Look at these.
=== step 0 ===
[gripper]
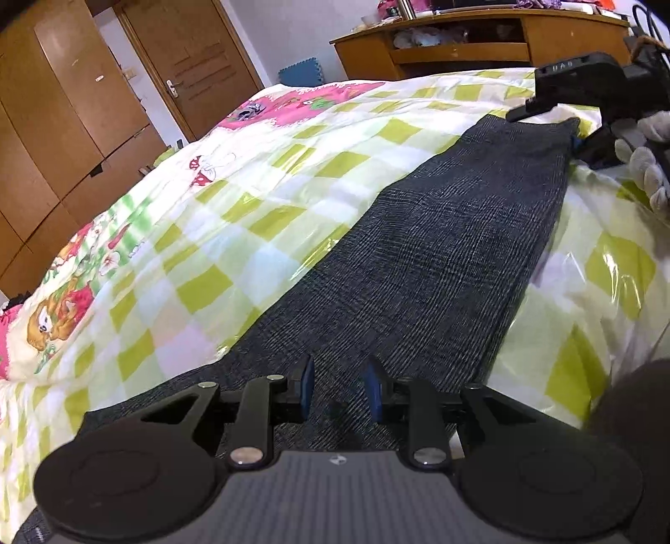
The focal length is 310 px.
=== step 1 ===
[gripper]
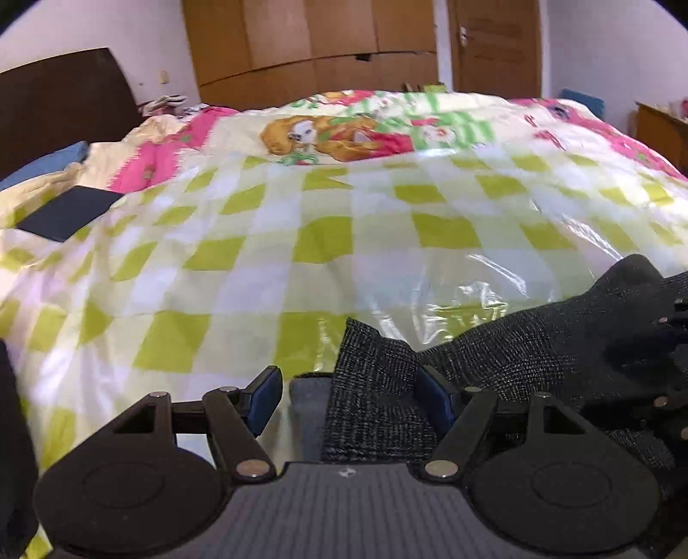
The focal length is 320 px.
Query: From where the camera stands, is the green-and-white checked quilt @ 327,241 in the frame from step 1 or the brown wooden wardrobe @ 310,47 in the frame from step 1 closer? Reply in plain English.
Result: The green-and-white checked quilt, by the look of it.
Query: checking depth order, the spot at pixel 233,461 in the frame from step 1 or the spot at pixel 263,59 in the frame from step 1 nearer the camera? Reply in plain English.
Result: It looks like the spot at pixel 233,461 in the frame from step 1 is nearer.
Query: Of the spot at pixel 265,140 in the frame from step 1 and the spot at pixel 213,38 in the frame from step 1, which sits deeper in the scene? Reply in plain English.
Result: The more distant is the spot at pixel 213,38 in the frame from step 1.
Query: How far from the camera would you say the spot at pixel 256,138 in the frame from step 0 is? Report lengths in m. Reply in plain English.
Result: That's 0.632 metres.
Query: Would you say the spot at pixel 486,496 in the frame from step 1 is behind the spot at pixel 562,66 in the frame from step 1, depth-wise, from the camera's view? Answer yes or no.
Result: No.
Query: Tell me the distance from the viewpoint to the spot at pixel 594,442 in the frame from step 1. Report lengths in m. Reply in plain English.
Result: Estimated at 0.055 metres.
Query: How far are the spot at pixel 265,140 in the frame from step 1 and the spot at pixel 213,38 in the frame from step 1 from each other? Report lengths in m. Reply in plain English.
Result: About 1.786 metres apart.
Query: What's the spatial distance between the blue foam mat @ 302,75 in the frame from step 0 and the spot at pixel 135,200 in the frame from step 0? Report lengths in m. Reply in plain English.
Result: That's roughly 1.993 metres.
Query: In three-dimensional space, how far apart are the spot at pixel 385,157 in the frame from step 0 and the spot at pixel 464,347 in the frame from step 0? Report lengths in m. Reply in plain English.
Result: Estimated: 0.278 metres.
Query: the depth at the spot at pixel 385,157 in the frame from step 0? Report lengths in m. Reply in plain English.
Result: Maybe 0.353 metres.
